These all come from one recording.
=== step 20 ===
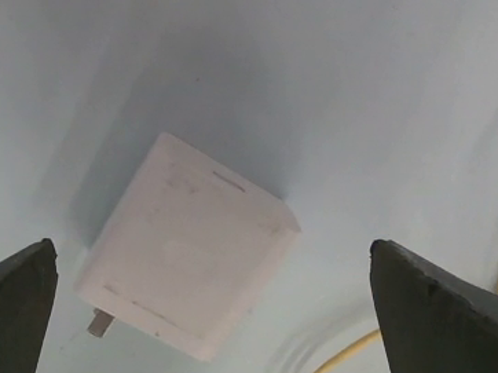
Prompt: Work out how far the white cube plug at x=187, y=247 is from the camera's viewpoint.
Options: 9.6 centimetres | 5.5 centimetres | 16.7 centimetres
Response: 16.7 centimetres

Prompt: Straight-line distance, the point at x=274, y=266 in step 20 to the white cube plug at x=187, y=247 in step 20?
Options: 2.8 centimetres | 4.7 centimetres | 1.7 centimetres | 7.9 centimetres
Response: 2.8 centimetres

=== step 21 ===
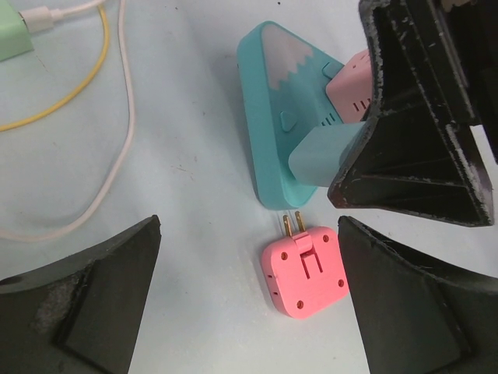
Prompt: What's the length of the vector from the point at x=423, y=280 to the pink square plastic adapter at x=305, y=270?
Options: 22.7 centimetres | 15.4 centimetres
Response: 15.4 centimetres

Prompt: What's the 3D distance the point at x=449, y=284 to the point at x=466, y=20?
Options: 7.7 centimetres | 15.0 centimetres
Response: 7.7 centimetres

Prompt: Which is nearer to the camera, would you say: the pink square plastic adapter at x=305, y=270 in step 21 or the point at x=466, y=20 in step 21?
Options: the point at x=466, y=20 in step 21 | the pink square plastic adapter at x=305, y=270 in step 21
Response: the point at x=466, y=20 in step 21

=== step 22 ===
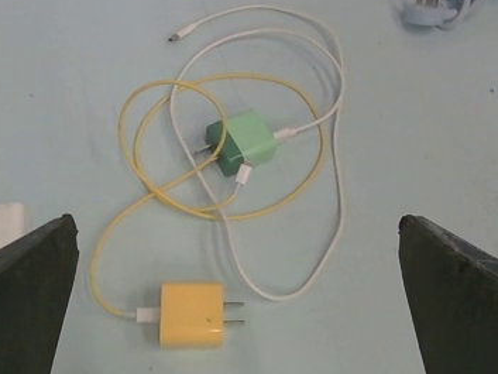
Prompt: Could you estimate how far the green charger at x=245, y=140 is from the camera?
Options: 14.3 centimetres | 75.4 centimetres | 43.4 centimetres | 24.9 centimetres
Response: 43.4 centimetres

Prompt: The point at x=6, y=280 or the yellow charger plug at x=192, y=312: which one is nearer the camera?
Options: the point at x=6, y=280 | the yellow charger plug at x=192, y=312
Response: the point at x=6, y=280

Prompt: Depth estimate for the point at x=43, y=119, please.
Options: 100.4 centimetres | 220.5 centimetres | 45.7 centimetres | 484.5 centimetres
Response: 45.7 centimetres

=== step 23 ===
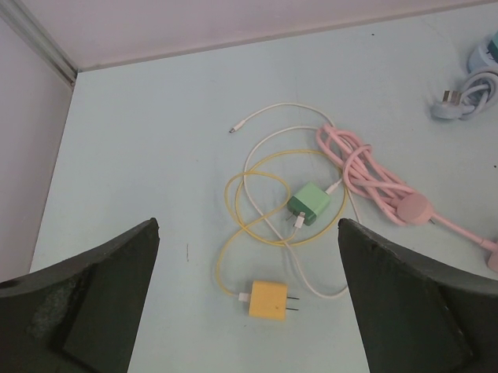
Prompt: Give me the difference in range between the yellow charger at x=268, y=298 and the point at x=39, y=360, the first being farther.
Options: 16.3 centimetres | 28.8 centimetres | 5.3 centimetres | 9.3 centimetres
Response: 28.8 centimetres

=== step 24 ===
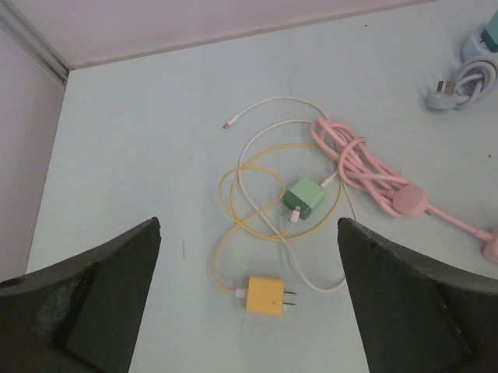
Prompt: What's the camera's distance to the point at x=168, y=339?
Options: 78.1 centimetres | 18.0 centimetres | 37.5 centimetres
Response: 37.5 centimetres

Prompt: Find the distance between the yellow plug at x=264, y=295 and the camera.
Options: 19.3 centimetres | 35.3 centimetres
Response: 35.3 centimetres

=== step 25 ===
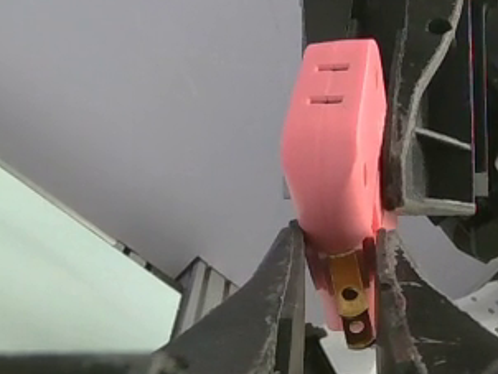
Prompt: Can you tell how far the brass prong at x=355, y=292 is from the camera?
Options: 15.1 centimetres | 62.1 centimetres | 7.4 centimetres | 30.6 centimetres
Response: 15.1 centimetres

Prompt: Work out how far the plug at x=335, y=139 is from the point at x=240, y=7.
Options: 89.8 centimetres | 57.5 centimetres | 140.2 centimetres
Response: 57.5 centimetres

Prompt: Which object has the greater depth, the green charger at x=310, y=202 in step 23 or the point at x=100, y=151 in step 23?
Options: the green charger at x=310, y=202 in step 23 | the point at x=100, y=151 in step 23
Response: the point at x=100, y=151 in step 23

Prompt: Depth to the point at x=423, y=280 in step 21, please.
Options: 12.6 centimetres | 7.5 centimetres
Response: 7.5 centimetres

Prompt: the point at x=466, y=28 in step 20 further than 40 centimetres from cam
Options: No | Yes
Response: No

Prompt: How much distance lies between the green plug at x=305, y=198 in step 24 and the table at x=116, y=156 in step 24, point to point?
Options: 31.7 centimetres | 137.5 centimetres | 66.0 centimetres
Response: 31.7 centimetres

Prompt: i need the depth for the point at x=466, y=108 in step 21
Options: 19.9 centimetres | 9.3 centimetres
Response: 9.3 centimetres

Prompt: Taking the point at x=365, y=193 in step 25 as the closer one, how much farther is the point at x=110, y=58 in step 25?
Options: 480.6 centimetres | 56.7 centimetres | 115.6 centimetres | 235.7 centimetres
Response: 56.7 centimetres

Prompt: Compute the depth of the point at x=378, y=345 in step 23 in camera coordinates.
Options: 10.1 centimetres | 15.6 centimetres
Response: 10.1 centimetres

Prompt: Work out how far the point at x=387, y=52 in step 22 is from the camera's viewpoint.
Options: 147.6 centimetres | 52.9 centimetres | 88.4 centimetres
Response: 52.9 centimetres

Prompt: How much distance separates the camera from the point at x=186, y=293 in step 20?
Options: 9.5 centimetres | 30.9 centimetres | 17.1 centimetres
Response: 17.1 centimetres

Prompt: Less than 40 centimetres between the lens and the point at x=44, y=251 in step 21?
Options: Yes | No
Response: Yes

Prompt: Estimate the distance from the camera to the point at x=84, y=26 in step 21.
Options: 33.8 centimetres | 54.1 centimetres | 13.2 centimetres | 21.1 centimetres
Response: 21.1 centimetres

